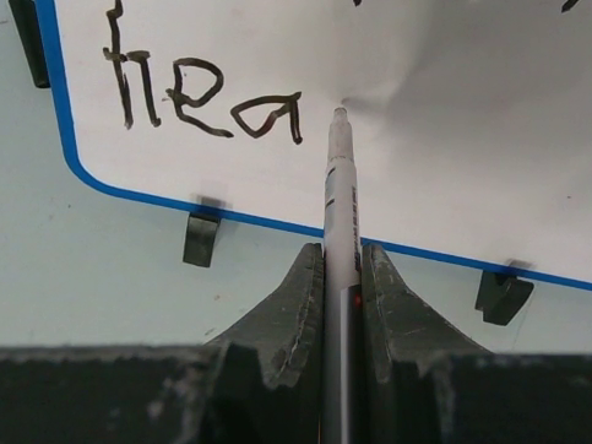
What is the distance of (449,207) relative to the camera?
22.9cm

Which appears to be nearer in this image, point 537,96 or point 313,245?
point 313,245

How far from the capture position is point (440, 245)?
0.818ft

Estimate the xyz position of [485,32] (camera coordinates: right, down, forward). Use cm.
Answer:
(6.2, -6.2, 16.4)

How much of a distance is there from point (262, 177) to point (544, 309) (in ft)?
0.574

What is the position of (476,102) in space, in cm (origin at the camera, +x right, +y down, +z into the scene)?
(6.6, -4.3, 18.5)

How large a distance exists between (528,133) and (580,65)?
32mm

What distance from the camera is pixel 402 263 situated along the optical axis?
0.276 m

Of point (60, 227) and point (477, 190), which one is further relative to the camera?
point (60, 227)

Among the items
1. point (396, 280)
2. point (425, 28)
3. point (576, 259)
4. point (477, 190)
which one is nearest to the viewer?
point (396, 280)

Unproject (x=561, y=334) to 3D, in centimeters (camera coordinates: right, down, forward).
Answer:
(14.8, 6.3, 28.4)

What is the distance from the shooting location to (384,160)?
21.3 cm

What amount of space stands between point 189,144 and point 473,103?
0.372 ft

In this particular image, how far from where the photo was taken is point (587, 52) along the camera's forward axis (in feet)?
0.536

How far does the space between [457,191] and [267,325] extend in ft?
0.501

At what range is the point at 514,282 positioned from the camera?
0.244 meters

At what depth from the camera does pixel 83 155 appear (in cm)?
23.0

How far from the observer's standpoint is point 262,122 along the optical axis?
0.205 metres

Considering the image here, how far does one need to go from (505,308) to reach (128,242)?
188 mm

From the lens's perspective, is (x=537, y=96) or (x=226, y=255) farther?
(x=226, y=255)

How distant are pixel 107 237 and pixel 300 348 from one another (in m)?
0.210

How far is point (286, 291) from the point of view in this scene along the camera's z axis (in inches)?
4.30

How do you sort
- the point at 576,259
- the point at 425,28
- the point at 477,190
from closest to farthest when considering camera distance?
the point at 425,28 → the point at 477,190 → the point at 576,259
